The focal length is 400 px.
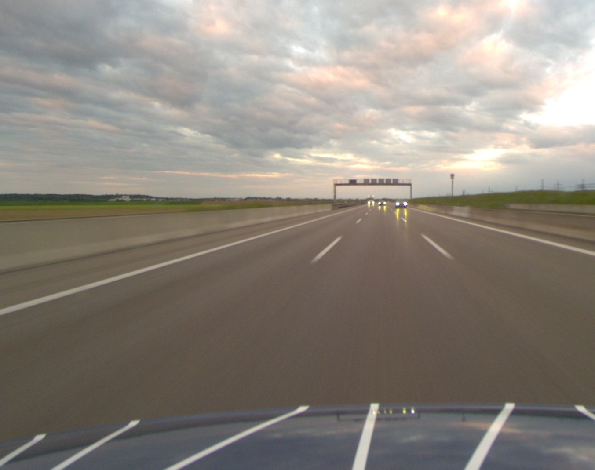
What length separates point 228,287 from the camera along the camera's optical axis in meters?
8.45

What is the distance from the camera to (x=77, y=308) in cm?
761

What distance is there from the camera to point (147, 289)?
8.74 m

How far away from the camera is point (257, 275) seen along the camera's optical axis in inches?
374

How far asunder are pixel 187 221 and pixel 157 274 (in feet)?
33.2

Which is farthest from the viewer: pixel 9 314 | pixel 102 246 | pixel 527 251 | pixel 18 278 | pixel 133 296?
pixel 102 246

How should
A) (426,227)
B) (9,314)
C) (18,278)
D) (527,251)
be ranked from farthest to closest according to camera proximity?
1. (426,227)
2. (18,278)
3. (527,251)
4. (9,314)

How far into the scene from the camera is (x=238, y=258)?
42.1ft

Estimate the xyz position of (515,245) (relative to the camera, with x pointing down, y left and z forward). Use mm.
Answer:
(360, -7065, 11923)

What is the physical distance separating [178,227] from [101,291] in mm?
10868

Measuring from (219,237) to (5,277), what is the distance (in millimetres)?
9979

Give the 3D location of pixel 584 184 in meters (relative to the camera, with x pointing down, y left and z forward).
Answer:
(-8.44, -49.52, 60.42)

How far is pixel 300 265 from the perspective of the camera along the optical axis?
10613mm

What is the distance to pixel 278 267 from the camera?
35.2ft

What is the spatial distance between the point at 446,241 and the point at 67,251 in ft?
39.3

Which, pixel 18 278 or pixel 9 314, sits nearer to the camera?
pixel 9 314

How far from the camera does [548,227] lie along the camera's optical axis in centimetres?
1423

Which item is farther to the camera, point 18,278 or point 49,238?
point 49,238

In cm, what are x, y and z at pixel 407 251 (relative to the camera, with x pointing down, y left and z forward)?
(52, -344, 1189)

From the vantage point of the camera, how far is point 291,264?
11.0 metres

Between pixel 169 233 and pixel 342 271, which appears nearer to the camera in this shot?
pixel 342 271

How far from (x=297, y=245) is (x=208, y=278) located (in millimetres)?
6497

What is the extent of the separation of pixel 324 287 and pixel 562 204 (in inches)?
2140
